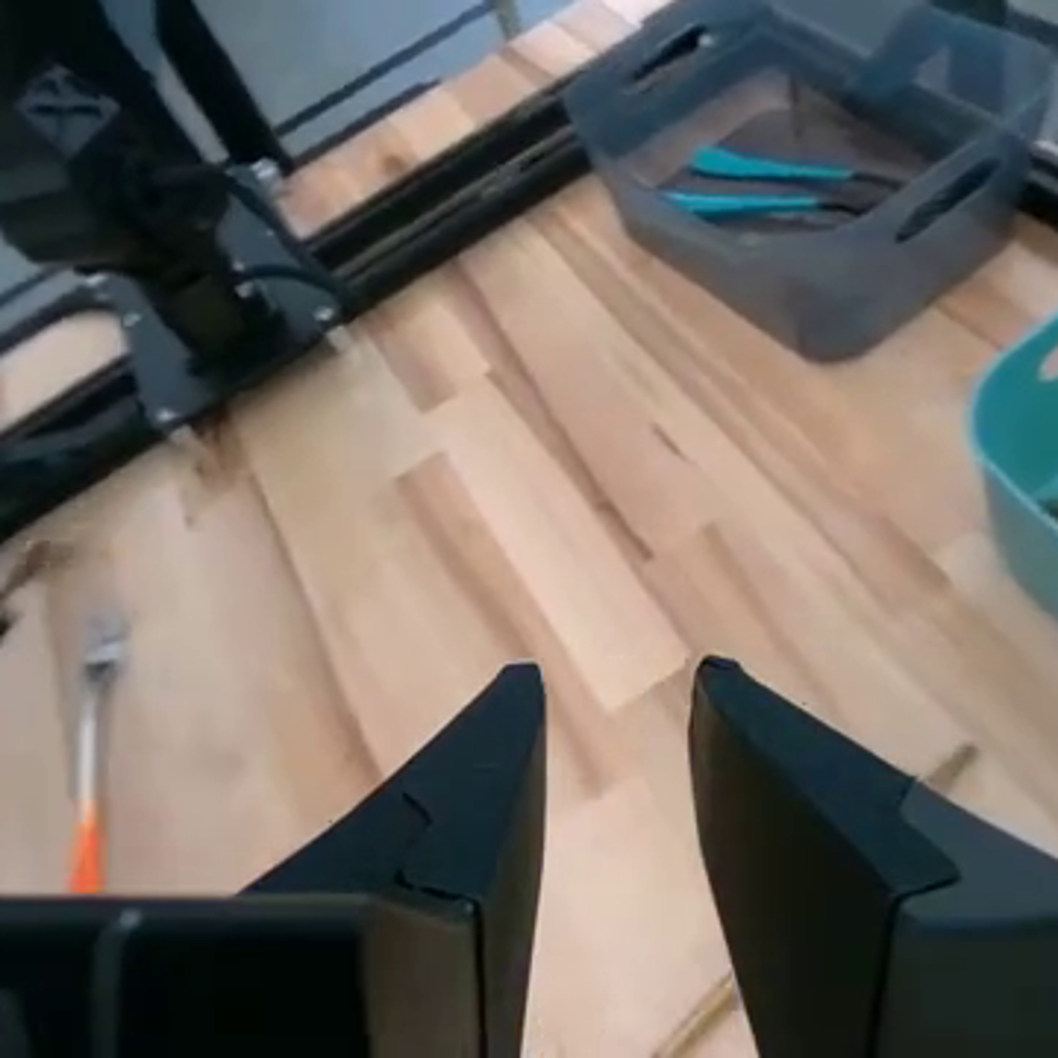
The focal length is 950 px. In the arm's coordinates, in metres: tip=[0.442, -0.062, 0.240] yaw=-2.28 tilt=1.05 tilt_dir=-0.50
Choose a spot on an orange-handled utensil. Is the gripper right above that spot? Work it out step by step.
Orange-handled utensil: pixel (89, 792)
Where the gripper would land: (832, 1045)
Error right in the image ≈ -0.309 m
Error up in the image ≈ 0.116 m
Image right, in the arm's axes = (cos(yaw), sin(yaw)) = (cos(-2.28), sin(-2.28)) = (-0.651, -0.759)
Image up, in the arm's axes = (-sin(yaw), cos(yaw)) = (0.759, -0.651)
Move = error right × image right + error up × image up = -0.309 × (-0.651, -0.759) + 0.116 × (0.759, -0.651) = (0.289, 0.159) m
Goal = tip + move = (0.442, -0.062) + (0.289, 0.159) = (0.731, 0.097) m
Distance to move = √(0.289² + 0.159²) = 0.330 m
Lined up (within 0.02 m)? 0.330 ≥ 0.02, so no
